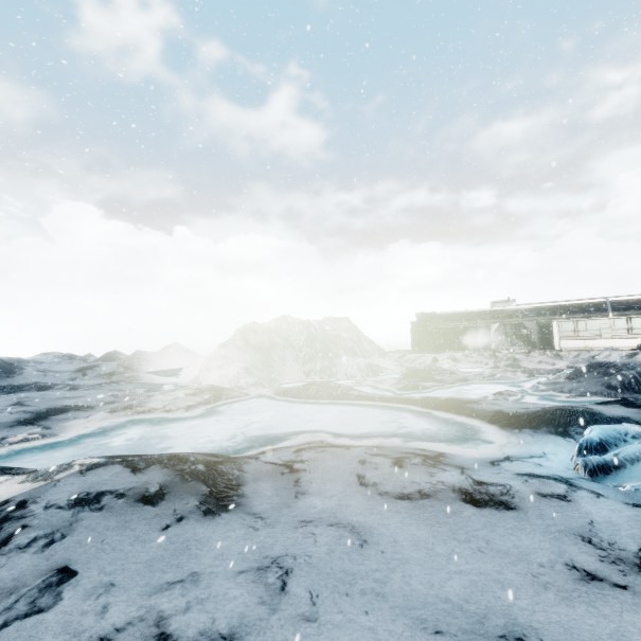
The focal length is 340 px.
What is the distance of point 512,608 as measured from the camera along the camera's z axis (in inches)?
166

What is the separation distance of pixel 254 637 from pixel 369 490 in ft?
13.1

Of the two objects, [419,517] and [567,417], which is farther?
[567,417]

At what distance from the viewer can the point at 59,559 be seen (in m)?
5.08

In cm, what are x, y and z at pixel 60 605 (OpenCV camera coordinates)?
(-327, 360, 424)

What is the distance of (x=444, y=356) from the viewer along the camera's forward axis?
33595mm

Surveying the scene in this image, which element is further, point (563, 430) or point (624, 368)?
point (624, 368)

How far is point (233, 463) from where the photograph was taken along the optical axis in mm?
9037

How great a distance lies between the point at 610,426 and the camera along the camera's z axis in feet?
29.8

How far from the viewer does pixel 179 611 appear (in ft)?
13.7

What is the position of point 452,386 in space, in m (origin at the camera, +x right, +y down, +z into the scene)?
(8.42, 4.24, 21.88)

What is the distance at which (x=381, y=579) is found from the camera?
477 centimetres

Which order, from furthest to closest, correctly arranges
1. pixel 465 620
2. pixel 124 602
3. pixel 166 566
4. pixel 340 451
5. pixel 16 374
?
pixel 16 374 > pixel 340 451 > pixel 166 566 > pixel 124 602 > pixel 465 620

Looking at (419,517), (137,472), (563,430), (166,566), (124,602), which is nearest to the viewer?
(124,602)

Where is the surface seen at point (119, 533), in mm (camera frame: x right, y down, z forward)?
(-3453, 3659, 5775)

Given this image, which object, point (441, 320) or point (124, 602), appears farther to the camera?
point (441, 320)

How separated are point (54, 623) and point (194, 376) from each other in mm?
26612

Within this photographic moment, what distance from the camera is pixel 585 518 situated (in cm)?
579

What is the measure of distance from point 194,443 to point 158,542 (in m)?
7.91

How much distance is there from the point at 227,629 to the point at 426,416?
12304mm

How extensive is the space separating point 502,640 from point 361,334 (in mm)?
35775

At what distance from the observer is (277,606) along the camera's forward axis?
4.23 m

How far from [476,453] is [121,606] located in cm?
902
